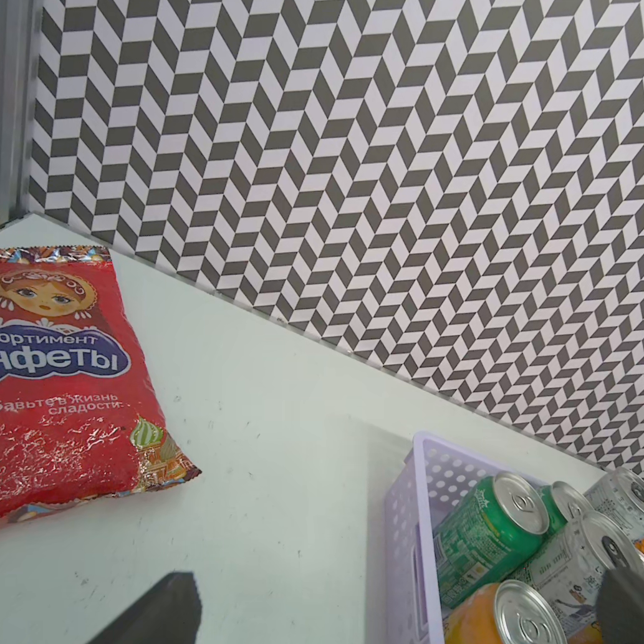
### From the camera's view, which of right or left makes the statement 'the silver can seen at (623, 496) lies to the ___ of the green can seen at (489, 532)' untrue? Return JSON.
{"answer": "left"}

### For a vector drawn from the green can seen at (489, 532) to the silver can seen at (623, 496) in image coordinates, does its horizontal component point left or right? Return JSON.
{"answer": "right"}

